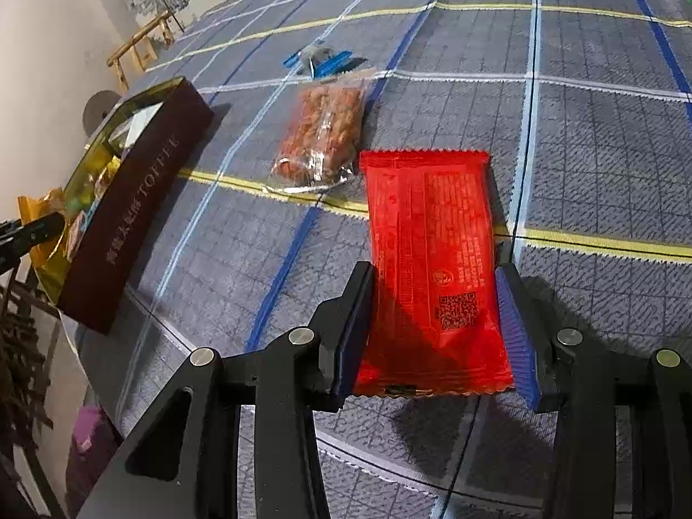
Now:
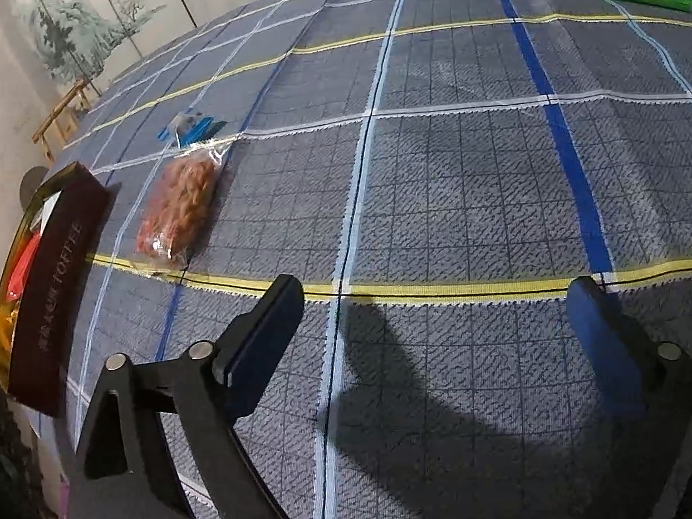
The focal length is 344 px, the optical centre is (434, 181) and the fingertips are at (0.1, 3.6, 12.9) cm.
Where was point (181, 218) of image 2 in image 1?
[336, 136]
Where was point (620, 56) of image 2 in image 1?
out of view
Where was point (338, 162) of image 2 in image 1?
[505, 114]
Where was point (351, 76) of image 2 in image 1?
[504, 38]
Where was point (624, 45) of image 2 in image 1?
out of view
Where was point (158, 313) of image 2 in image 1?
[280, 235]
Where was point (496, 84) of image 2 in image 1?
[644, 74]
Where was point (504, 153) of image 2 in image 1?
[656, 136]
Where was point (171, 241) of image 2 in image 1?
[328, 159]
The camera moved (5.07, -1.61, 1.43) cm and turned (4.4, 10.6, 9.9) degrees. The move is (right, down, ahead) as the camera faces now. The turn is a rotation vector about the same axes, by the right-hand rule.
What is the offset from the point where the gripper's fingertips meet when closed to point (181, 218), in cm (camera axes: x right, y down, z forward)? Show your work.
Same point in image 1: (336, 136)
Lens distortion: too large to triangulate
Estimated depth ≈ 15.3 cm
Right of the camera ≈ -14.1 cm
Down from the camera ≈ 2.0 cm
Offset = (right, down, depth) - fingertips = (-14.1, 2.0, 15.3) - (0.1, 3.6, 12.9) = (-14.2, -1.6, 2.4) cm
Between the fingers? no
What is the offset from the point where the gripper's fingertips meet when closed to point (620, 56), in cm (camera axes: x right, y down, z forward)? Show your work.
Same point in image 1: out of view, so can't triangulate
Estimated depth ≈ 20.3 cm
Right of the camera ≈ 13.0 cm
Down from the camera ≈ -8.7 cm
Offset = (right, down, depth) - fingertips = (13.0, -8.7, 20.3) - (0.1, 3.6, 12.9) = (12.9, -12.3, 7.4) cm
Between the fingers? no
